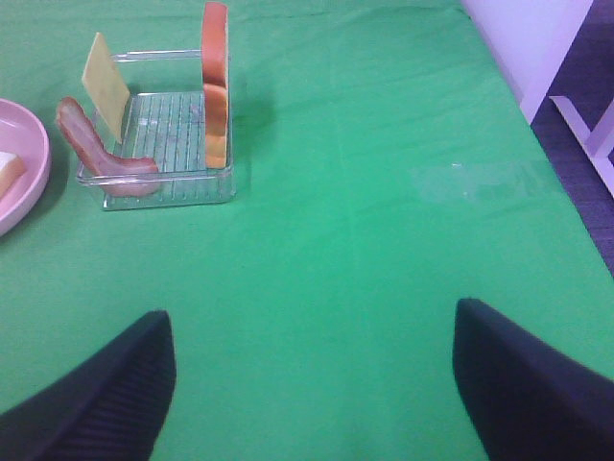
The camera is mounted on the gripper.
The spot at (25, 248) has a depth from the camera of 41.7 cm.
Relative to the camera, the spot at (541, 230) sits at a depth of 44.3 cm.
The spot at (76, 399) has a depth from the camera of 7.8 cm.
Depth-wise, the spot at (71, 61) exceeds the spot at (525, 154) by 8.1 cm.
